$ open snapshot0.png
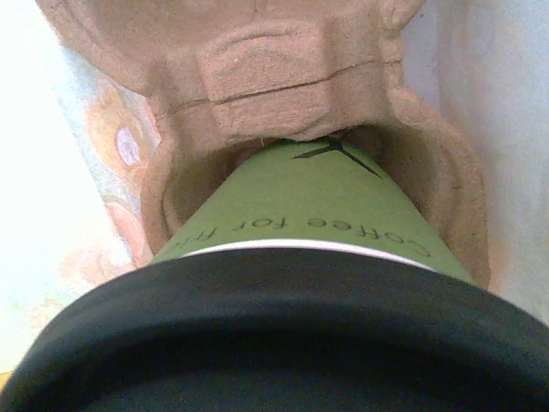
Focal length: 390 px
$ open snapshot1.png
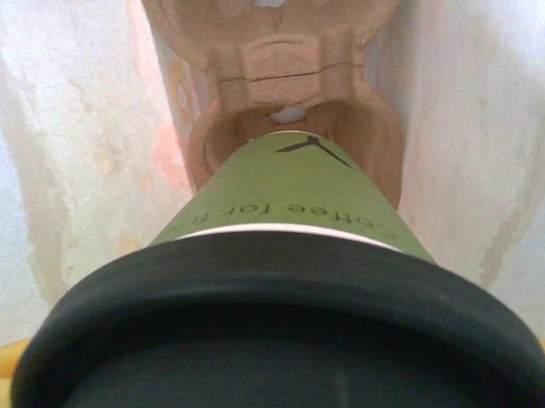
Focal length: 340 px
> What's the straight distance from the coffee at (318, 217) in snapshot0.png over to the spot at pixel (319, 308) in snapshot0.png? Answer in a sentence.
It comes to 2.8 cm.
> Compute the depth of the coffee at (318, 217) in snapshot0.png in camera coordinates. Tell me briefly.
Close to 7.3 cm.
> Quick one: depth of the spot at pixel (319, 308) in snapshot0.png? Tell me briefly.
Roughly 4.8 cm from the viewpoint.
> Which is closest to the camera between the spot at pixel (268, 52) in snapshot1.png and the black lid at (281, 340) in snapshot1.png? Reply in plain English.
The black lid at (281, 340) in snapshot1.png, by the look of it.
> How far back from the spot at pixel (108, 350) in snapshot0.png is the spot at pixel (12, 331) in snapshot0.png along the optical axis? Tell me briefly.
Approximately 17.0 cm.
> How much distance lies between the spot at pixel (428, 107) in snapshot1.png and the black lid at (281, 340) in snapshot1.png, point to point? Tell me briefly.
approx 18.5 cm
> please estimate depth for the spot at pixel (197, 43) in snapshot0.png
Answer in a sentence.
That's 13.4 cm.
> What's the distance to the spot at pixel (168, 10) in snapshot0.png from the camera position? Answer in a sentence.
The depth is 14.0 cm.
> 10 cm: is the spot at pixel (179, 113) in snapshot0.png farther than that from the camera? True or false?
true
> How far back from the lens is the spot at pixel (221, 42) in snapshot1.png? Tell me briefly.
Around 16.1 cm.
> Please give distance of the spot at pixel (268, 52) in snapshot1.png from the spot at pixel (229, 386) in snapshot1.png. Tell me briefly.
Looks like 14.6 cm.
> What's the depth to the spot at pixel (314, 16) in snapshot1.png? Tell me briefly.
Somewhere near 16.0 cm.
